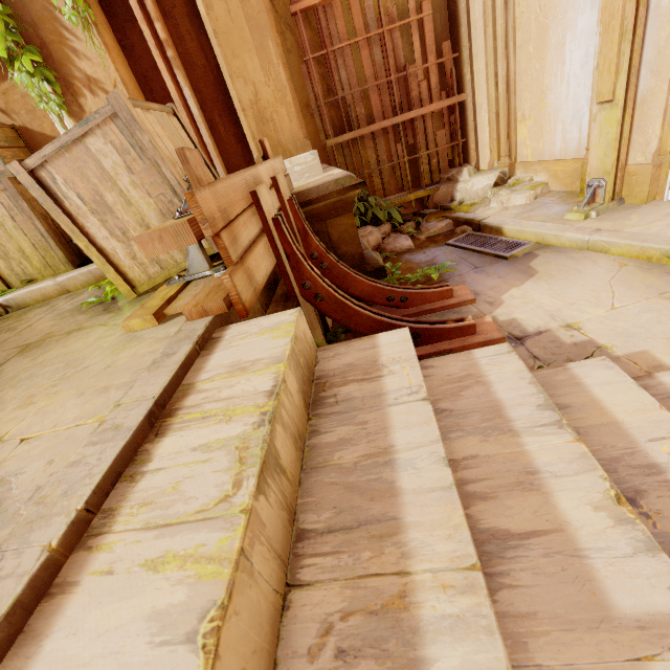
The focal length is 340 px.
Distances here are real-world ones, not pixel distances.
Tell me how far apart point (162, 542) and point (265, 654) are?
32 cm

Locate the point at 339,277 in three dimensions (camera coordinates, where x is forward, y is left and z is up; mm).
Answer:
(3291, -46, 561)

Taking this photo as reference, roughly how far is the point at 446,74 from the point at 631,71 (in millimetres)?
2553

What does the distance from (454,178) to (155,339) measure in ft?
18.1

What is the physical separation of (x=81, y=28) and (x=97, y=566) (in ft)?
15.0

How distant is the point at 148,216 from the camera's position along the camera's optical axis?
2.21 m

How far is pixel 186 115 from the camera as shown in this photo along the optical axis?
11.8 ft

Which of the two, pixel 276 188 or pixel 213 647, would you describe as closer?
pixel 213 647

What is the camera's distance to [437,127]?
5.43 meters

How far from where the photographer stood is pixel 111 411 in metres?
1.19

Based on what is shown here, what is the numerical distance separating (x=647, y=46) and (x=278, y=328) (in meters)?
4.52

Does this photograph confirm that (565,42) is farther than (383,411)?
Yes

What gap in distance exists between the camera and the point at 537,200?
4.76m

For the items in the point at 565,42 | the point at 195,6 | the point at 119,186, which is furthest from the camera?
the point at 565,42

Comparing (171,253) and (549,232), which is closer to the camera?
(171,253)

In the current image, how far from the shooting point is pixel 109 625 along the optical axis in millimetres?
641

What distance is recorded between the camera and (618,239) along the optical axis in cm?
319

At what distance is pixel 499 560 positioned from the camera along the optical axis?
94 centimetres

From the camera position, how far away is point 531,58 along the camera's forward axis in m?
4.45

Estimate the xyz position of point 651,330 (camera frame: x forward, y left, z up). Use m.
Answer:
(2.34, -2.21, 0.03)

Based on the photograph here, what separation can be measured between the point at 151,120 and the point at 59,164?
2.01 ft

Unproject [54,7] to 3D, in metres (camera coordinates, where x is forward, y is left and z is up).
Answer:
(3.07, 2.57, 3.00)

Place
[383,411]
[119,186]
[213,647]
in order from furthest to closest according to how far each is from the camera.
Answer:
1. [119,186]
2. [383,411]
3. [213,647]
